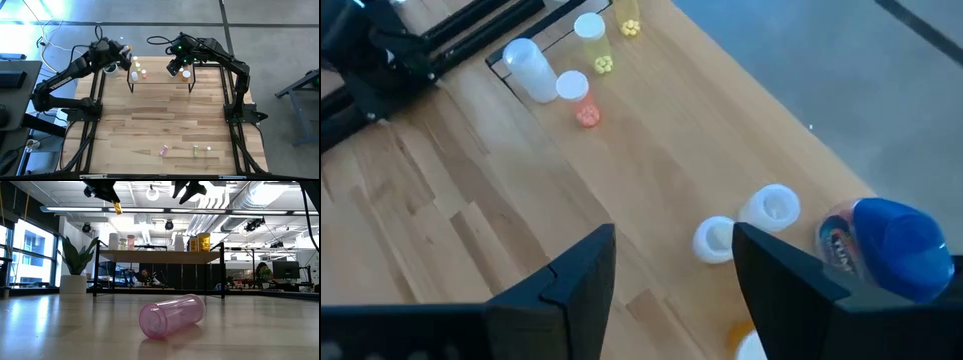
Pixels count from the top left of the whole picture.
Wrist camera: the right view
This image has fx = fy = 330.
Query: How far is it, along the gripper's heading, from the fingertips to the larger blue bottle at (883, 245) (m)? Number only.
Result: 0.071
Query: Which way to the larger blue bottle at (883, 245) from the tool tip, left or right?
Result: right
